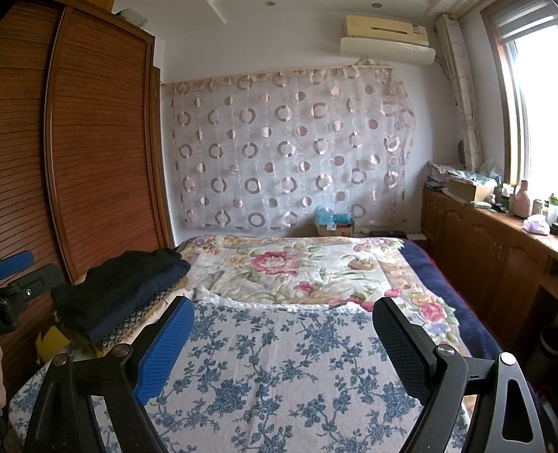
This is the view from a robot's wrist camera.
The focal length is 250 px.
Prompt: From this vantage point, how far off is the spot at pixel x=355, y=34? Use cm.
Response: That's 152.4 cm.

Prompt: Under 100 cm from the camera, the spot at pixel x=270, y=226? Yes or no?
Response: No.

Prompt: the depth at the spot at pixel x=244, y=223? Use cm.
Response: 227.5 cm, roughly.

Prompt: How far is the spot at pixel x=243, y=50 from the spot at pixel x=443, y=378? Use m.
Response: I'd say 2.487 m.

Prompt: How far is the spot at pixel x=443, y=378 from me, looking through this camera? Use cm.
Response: Looks like 5.1 cm.

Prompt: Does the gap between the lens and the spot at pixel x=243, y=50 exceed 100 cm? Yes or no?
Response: Yes.

